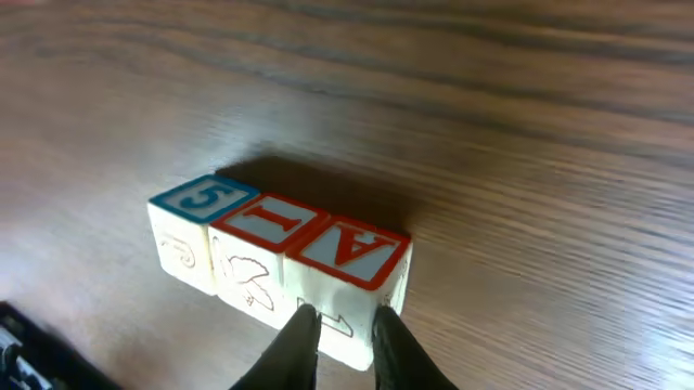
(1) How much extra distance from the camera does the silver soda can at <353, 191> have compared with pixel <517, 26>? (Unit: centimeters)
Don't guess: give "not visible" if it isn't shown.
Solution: not visible
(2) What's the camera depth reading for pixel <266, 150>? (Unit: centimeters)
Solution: 13.8
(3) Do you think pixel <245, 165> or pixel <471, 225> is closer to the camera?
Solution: pixel <471, 225>
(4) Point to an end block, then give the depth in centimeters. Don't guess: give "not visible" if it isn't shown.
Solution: <349, 251>, 10.5 centimeters
